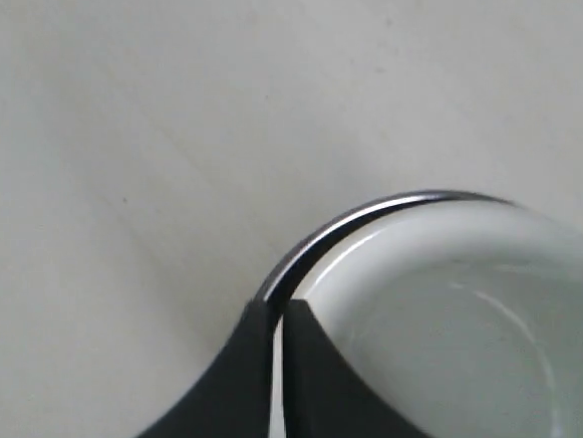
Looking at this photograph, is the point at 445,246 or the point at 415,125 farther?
the point at 415,125

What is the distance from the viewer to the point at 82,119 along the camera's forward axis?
9.48 inches

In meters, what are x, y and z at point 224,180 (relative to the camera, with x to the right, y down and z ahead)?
(-0.033, -0.019, 0.240)

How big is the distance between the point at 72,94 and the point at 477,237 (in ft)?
0.65

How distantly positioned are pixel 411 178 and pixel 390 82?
52mm

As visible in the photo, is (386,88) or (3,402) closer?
(3,402)

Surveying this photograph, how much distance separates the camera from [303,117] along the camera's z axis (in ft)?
0.82

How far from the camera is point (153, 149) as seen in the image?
240 millimetres

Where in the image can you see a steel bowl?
[355,217]

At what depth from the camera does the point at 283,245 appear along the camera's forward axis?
0.24 metres

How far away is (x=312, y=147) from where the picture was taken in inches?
9.73

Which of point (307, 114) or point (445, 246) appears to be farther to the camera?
point (307, 114)

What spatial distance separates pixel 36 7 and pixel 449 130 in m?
0.22

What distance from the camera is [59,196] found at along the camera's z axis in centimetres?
23.3

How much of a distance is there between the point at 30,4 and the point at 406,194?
214 mm

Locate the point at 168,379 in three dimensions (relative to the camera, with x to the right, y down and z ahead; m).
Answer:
(-0.055, 0.071, 0.221)

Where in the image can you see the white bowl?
[445, 323]

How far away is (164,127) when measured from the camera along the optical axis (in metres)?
0.24

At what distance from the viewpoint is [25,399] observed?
0.21 meters
